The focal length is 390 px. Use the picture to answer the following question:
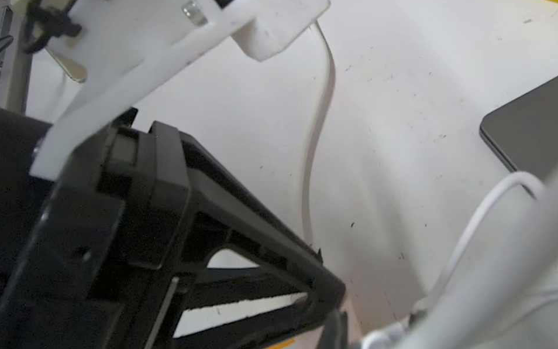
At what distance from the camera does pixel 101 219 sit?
4.12 inches

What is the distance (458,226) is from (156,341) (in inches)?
7.26

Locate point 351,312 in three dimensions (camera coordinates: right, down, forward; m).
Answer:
(0.041, 0.068, 0.222)

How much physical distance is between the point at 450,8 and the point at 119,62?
0.325 metres

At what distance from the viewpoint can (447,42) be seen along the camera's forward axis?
0.316 m

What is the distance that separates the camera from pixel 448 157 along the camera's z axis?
0.264 m

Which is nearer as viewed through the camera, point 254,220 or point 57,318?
point 57,318

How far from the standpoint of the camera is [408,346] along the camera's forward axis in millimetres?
85

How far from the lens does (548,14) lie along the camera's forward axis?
1.006ft

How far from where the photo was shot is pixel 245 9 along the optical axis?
0.348ft

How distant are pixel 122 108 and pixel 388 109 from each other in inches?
8.86

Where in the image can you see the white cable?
(510,276)

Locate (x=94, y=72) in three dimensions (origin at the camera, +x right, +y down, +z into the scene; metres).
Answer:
(-0.046, -0.026, 0.114)

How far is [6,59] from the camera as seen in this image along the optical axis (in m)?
0.412

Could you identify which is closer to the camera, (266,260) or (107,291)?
(107,291)

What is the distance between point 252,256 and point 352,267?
0.411 ft

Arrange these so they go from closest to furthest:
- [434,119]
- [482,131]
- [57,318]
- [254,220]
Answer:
[57,318]
[254,220]
[482,131]
[434,119]

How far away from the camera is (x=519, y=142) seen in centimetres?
24.4
